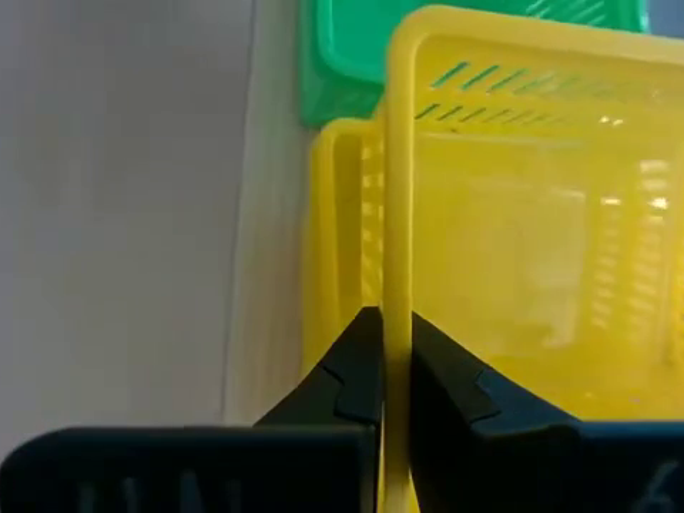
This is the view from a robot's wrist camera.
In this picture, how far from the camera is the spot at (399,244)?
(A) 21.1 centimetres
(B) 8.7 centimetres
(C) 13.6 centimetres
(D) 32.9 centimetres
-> B
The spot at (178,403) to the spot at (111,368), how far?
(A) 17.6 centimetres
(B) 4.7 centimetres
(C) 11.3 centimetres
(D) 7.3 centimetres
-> B
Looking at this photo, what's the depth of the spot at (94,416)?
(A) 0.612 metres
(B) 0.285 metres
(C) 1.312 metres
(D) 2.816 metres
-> B
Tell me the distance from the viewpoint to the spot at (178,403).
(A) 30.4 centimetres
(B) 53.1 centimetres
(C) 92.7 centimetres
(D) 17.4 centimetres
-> A
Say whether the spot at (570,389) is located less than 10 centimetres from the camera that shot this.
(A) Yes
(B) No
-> B
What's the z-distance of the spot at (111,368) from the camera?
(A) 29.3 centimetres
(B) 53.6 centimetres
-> A
